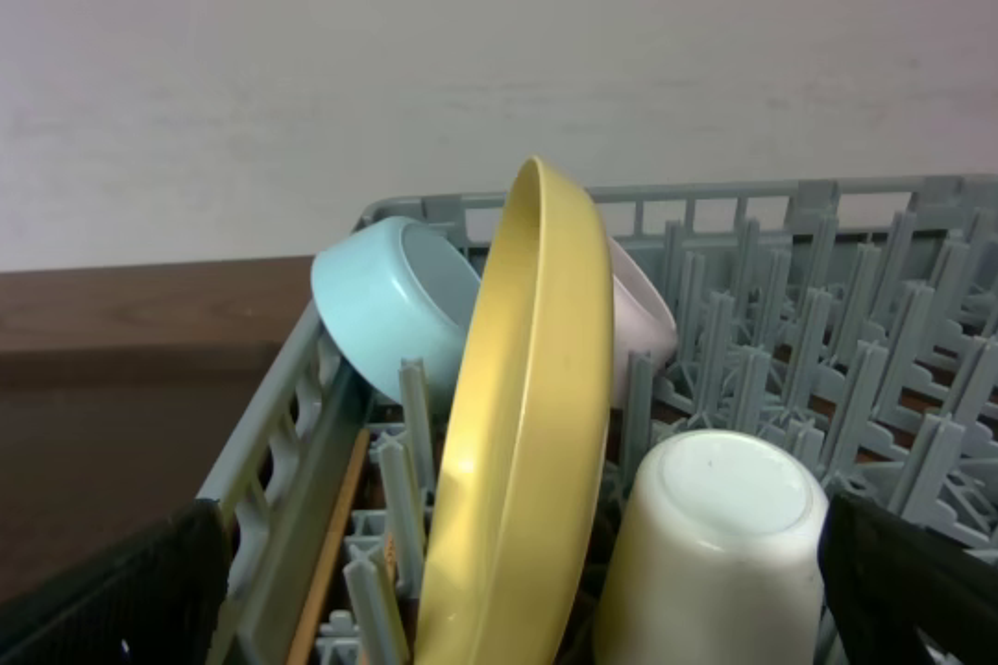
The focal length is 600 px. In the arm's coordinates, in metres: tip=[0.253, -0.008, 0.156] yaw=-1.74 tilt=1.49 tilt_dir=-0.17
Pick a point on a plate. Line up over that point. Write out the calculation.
Plate: at (527, 427)
Where the gripper would land: (518, 628)
Error right in the image ≈ 0.004 m
Error up in the image ≈ 0.019 m
Image right, in the arm's axes = (cos(yaw), sin(yaw)) = (cos(-1.74), sin(-1.74)) = (-0.168, -0.986)
Image up, in the arm's axes = (-sin(yaw), cos(yaw)) = (0.986, -0.168)
Move = error right · image right + error up · image up = 0.004 · (-0.168, -0.986) + 0.019 · (0.986, -0.168) = (0.018, -0.007) m
Goal = tip + move = (0.253, -0.008) + (0.018, -0.007) = (0.271, -0.015) m
Length of the move = √(0.018² + (-0.007)²) = 0.019 m
Lined up already (within 0.02 m)? 0.019 < 0.02, so yes
